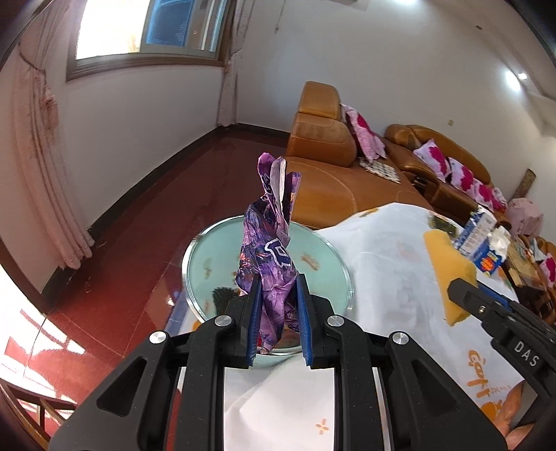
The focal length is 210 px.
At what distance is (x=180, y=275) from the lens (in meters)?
0.901

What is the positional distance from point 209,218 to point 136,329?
78.7 centimetres

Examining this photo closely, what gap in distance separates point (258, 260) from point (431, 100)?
10.454 ft

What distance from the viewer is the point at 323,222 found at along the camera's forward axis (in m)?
0.884

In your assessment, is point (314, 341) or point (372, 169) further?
point (372, 169)

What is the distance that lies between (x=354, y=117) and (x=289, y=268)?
154.3 centimetres

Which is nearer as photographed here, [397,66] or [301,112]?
[301,112]

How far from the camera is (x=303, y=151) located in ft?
3.834

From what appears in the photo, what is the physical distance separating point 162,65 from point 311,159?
1172 millimetres

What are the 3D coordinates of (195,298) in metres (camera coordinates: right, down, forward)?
(-0.092, 0.078, 0.216)

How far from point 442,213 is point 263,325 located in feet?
8.095

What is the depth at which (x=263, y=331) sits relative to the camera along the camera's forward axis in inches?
4.22

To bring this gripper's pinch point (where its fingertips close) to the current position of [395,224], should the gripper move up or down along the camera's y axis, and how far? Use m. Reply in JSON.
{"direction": "up", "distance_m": 0.041}

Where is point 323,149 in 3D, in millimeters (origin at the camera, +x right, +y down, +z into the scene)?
(261, -453, 1161)

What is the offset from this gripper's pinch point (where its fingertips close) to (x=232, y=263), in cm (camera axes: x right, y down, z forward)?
(-8.3, 3.0, 25.0)

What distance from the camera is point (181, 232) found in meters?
1.116

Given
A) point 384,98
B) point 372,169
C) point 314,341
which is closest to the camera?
point 314,341

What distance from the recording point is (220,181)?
161.5 centimetres

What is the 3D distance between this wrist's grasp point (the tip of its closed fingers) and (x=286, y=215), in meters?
0.051

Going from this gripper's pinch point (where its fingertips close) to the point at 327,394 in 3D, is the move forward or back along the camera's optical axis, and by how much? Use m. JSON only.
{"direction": "forward", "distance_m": 0.051}

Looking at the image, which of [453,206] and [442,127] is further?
[442,127]

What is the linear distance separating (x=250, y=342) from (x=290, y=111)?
2.688 m

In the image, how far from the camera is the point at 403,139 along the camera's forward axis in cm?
201.3

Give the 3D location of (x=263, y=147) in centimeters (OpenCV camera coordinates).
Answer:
(-17.4, -93.3, 235.0)

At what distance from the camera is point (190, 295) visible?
214mm

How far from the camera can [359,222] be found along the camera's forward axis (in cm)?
40.7

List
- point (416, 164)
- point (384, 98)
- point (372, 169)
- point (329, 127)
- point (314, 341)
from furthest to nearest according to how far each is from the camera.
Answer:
1. point (384, 98)
2. point (416, 164)
3. point (372, 169)
4. point (329, 127)
5. point (314, 341)
